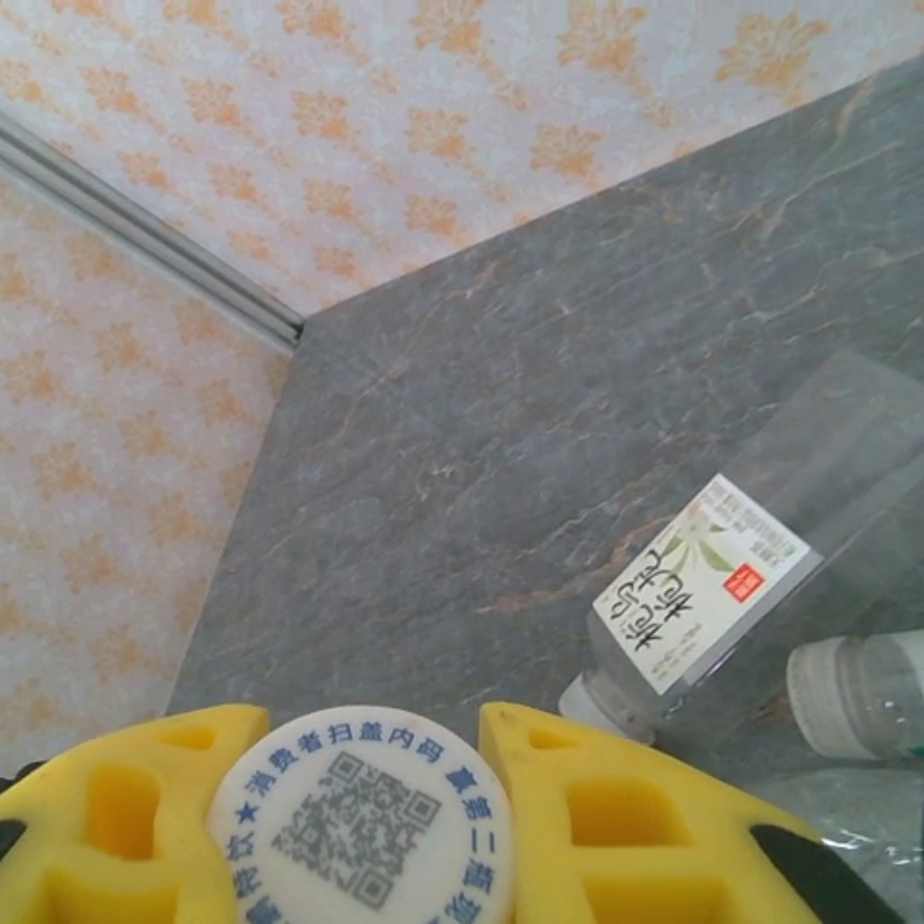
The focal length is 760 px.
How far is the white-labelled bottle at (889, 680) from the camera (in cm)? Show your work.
Real size: about 3.9 cm
Endpoints: (889, 633), (891, 756)
Size in pixels = sqrt((891 - 889)^2 + (756 - 633)^2) = 123 px
Distance = focal length * real size / size in pixels = 760 * 3.9 / 123 = 24.1 cm
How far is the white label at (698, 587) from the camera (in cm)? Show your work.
Real size: about 7.9 cm
Endpoints: (630, 656), (770, 516)
Size in pixels = sqrt((770 - 630)^2 + (656 - 516)^2) = 198 px
Distance = focal length * real size / size in pixels = 760 * 7.9 / 198 = 30.3 cm
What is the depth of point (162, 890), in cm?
5.6
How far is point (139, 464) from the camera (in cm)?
77.8
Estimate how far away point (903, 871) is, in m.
0.210
